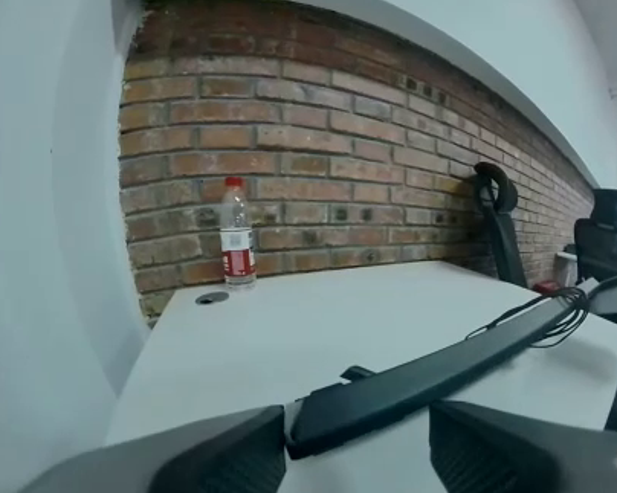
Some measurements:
Q: At what distance from the camera does point (240, 188) appear? Tell me briefly.
A: Seen from the camera, point (240, 188) lies at a depth of 46.0 cm.
Q: whats closer to the camera point (461, 90) or point (190, 110)
Tell me briefly.
A: Comparing point (461, 90) with point (190, 110), the nearer to the camera is point (190, 110).
Q: Is it point (306, 133) or point (240, 228) that's farther from the camera? Tell me briefly.
A: Comparing point (240, 228) and point (306, 133), the more distant object is point (306, 133).
Q: Camera distance of point (393, 208)? Tell me briefly.
A: Point (393, 208) has a depth from the camera of 64.4 cm.
Q: Give the depth of point (274, 107) relative to the camera. Tell me briefly.
A: Measured from the camera, point (274, 107) is 51.6 cm away.
